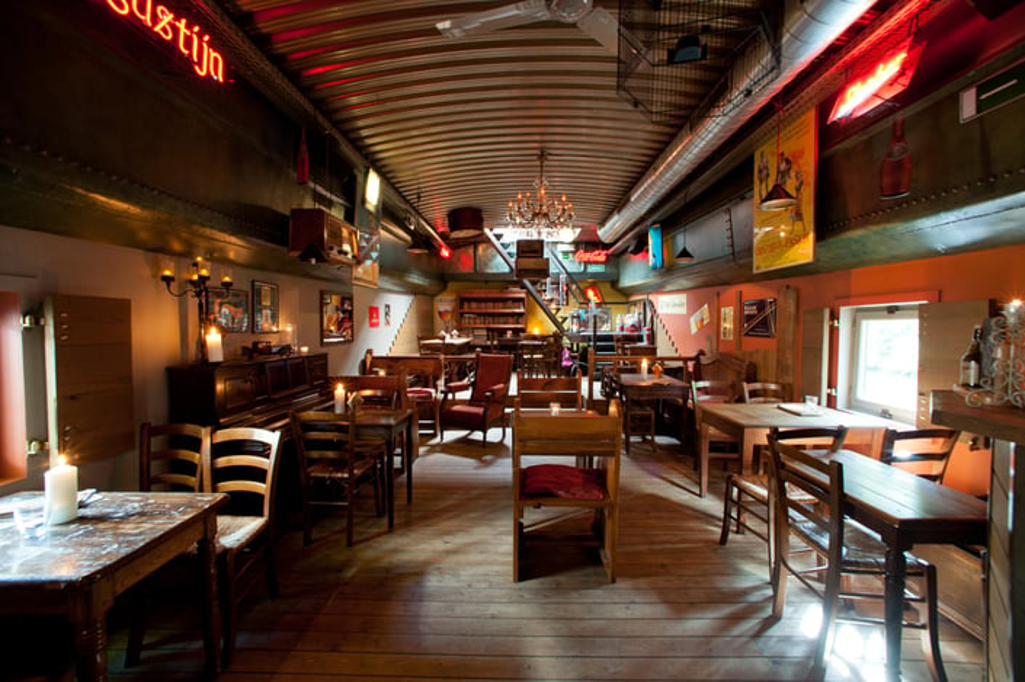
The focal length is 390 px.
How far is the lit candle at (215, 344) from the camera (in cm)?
367.4
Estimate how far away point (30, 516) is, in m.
1.698
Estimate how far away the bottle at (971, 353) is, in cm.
180.8
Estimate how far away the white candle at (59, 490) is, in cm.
166.3
